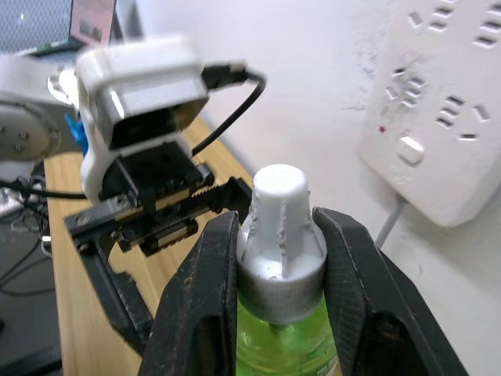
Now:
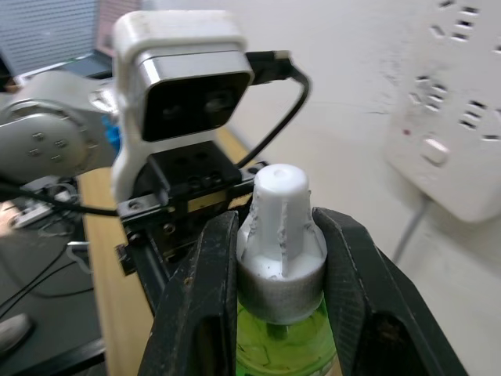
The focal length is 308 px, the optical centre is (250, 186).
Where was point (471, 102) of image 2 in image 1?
[448, 97]
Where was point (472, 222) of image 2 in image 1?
[447, 226]
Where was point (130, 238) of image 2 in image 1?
moved
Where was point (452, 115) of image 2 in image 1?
[428, 112]
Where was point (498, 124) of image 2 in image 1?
[476, 123]
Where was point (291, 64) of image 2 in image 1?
moved
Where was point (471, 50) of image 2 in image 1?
[450, 41]
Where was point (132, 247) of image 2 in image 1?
moved
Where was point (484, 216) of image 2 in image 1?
[459, 220]
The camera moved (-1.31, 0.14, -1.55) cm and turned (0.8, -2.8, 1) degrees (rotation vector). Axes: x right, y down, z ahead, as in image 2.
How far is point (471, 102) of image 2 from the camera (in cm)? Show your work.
Match in image 1: (448, 97)
Lens distortion: small
With the camera's turn undone = (448, 97) rotated by (-0.8, 2.8, -1) degrees = (467, 95)
Parallax in y = 95 - 102 = -7 px, too small to triangulate
Depth by eye ≈ 15.5 cm
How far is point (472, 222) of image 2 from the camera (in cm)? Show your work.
Match in image 1: (447, 226)
Lens distortion: small
With the camera's turn undone = (447, 226) rotated by (-0.8, 2.8, -1) degrees = (470, 228)
Parallax in y = 228 - 222 = 6 px, too small to triangulate
Depth by eye ≈ 17.9 cm
